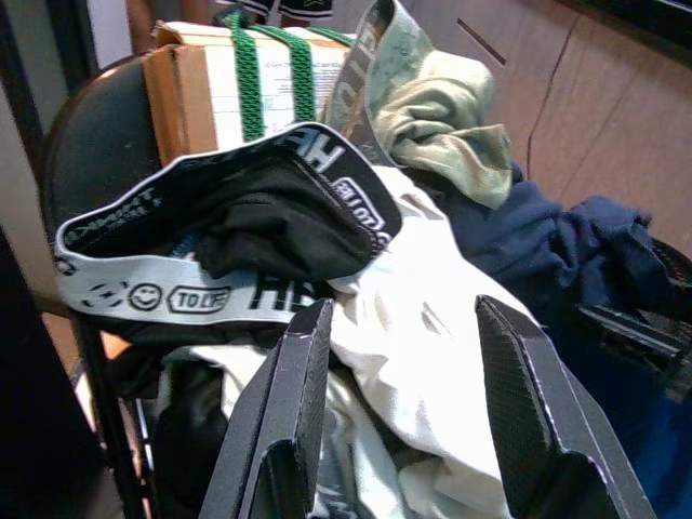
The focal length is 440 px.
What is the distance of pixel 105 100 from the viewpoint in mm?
324

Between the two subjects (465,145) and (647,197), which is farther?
(647,197)

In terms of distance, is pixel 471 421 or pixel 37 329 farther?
pixel 37 329

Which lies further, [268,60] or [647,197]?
[647,197]

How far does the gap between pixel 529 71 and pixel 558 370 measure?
1.04 meters

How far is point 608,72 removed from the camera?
0.76 meters

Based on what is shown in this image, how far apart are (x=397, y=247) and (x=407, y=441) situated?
0.09 meters

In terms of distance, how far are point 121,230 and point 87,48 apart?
0.73 meters

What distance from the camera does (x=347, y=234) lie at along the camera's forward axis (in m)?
0.19

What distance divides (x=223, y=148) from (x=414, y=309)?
16.8 cm

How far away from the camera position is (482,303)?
0.339 ft

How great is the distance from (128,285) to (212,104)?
5.46 inches

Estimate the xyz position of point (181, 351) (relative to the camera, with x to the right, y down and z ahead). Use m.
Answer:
(-0.077, 0.042, 0.196)

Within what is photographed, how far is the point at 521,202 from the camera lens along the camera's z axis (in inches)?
11.54

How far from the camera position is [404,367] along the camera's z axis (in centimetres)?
17.9

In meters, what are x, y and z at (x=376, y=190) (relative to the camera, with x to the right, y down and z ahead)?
(0.012, -0.032, 0.210)

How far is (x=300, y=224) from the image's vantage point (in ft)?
0.61

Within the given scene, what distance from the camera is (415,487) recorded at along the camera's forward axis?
17.4 centimetres

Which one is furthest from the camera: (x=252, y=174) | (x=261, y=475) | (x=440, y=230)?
(x=440, y=230)

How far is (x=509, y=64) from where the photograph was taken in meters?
1.01

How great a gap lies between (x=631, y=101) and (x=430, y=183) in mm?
646

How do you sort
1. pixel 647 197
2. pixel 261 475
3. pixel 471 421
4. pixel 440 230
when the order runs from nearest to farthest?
pixel 261 475 → pixel 471 421 → pixel 440 230 → pixel 647 197

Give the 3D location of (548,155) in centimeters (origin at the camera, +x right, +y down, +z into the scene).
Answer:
(39.9, -20.8, 87.9)
